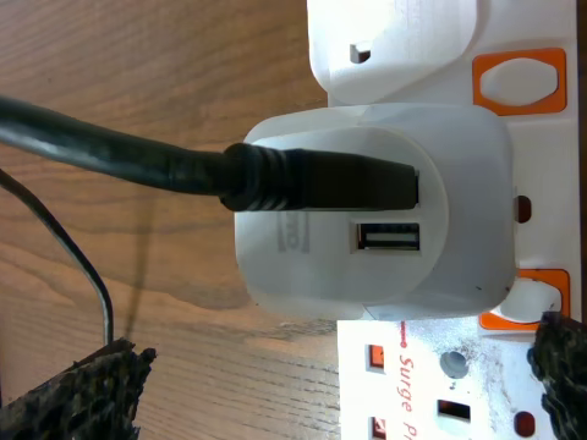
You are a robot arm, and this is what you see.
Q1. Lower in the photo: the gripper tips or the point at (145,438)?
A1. The point at (145,438).

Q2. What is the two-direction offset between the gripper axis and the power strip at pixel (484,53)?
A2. Right: 0.040 m; up: 0.068 m.

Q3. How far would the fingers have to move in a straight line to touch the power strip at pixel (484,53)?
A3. 0.086 m.

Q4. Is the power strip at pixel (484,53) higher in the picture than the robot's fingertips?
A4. Yes.

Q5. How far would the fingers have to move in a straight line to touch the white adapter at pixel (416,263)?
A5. 0.037 m.

